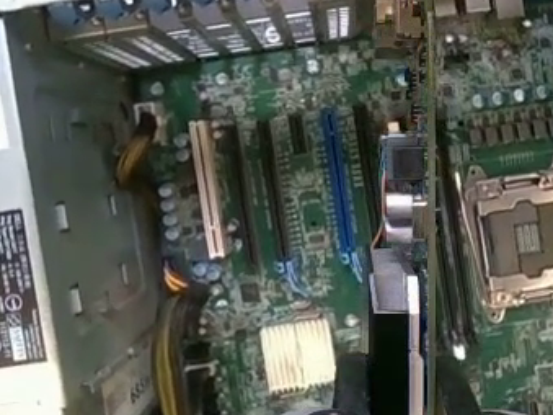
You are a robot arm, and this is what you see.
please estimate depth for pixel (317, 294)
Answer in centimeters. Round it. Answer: 42 centimeters
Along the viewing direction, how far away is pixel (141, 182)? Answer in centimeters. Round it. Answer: 40 centimeters
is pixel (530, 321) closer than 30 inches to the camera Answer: yep
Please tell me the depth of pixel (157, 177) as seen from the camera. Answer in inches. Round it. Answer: 16 inches
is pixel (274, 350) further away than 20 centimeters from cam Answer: yep
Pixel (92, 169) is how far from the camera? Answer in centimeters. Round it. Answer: 34 centimeters
